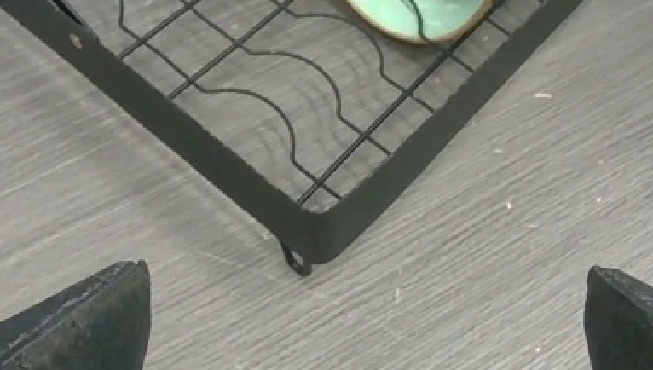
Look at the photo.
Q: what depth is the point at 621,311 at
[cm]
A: 12.3 centimeters
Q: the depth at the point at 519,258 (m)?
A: 0.367 meters
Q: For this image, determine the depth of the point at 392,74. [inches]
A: 16.6 inches
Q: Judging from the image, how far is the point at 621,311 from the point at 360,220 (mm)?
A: 210 millimeters
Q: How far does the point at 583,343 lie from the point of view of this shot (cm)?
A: 34.6 centimeters
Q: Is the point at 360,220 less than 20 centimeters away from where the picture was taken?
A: no
